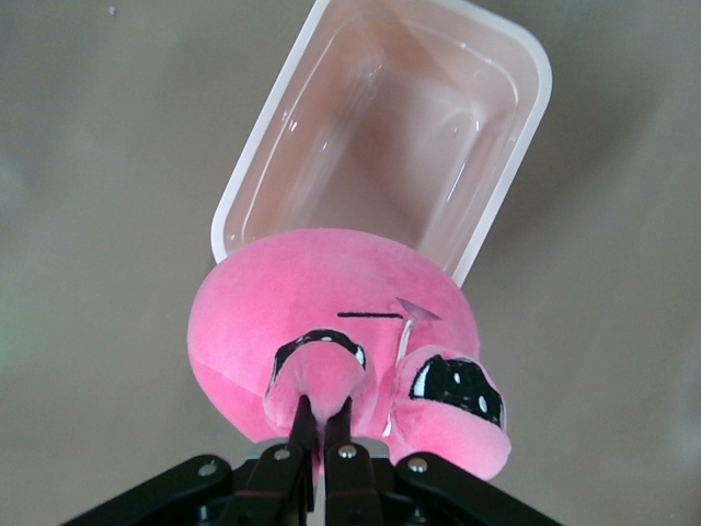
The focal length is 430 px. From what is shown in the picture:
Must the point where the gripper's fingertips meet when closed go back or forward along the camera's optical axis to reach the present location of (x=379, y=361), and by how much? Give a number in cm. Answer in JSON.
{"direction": "forward", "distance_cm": 3.7}

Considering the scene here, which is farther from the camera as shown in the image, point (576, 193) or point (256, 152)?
point (576, 193)

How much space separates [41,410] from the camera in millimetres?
553

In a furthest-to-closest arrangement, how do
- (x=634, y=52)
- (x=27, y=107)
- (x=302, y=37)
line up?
(x=27, y=107) > (x=634, y=52) > (x=302, y=37)

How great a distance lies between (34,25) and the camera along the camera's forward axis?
54.5 centimetres

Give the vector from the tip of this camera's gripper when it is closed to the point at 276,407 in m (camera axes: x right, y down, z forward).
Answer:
(-0.019, -0.004, 0.003)

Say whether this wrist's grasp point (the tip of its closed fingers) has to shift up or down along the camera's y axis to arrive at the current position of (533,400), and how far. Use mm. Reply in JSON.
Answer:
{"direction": "down", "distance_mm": 108}

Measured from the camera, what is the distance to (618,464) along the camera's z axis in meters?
0.517

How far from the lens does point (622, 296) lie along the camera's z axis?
1.683 feet

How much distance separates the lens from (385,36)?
47.0 cm

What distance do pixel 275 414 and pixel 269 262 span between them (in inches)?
4.21

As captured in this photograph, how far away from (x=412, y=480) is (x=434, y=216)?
0.441 metres

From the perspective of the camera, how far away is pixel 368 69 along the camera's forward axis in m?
0.513

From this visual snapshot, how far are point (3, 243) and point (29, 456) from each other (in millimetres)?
282

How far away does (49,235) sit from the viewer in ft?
1.797

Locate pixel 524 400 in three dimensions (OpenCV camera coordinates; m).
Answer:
(0.211, 0.168, 0.522)

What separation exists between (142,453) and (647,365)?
0.647m

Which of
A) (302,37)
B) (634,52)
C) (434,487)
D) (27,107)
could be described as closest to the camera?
(434,487)

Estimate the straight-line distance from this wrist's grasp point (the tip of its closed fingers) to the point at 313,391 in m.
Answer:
0.011

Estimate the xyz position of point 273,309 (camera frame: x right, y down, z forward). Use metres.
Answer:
(-0.043, 0.024, 0.227)

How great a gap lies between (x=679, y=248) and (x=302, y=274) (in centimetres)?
50.4

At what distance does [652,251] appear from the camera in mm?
511

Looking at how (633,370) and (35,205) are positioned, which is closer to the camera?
(633,370)

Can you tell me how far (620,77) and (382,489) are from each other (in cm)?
58.6

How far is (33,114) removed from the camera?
0.547 m

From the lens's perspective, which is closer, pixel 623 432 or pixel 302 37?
pixel 302 37

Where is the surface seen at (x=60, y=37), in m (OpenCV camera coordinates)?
(-0.378, -0.293, 0.543)
